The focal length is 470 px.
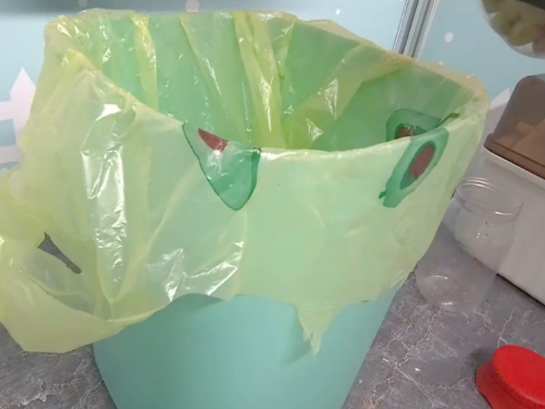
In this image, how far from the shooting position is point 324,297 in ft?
0.743

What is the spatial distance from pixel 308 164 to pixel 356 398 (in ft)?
0.995

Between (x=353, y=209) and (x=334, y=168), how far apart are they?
0.026 meters

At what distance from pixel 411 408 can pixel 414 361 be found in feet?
0.180

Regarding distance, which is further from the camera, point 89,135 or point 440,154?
point 440,154

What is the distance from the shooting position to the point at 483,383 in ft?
1.488

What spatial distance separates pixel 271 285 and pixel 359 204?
4.9 cm

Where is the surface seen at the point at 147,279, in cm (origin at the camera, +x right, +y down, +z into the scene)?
(-4.9, 2.7, 17.4)

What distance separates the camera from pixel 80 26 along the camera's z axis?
0.875ft

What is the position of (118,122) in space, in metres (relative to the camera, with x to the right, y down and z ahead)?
(-0.064, -0.032, 0.185)

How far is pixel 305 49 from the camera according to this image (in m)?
0.368

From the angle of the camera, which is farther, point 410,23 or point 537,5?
point 410,23

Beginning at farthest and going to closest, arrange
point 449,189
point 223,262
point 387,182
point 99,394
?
point 99,394 → point 449,189 → point 387,182 → point 223,262

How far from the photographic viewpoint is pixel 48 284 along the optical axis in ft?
0.642

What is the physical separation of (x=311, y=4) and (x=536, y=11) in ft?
1.733

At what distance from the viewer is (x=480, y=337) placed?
0.516 meters

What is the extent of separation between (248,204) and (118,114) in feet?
0.217

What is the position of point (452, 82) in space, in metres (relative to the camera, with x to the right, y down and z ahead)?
(0.106, -0.069, 0.298)

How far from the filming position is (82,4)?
500mm

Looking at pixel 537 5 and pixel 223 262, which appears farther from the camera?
pixel 537 5

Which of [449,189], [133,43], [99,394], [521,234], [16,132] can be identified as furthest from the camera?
[521,234]

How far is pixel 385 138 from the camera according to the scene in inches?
13.18

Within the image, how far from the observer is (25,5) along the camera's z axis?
46.4 cm
